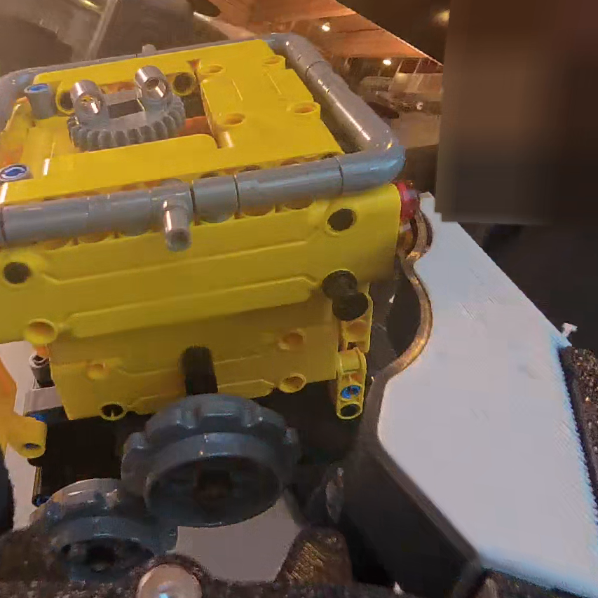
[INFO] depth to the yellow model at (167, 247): 108 millimeters.
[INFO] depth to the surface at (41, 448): 134 millimeters.
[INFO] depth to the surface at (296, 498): 440 millimeters.
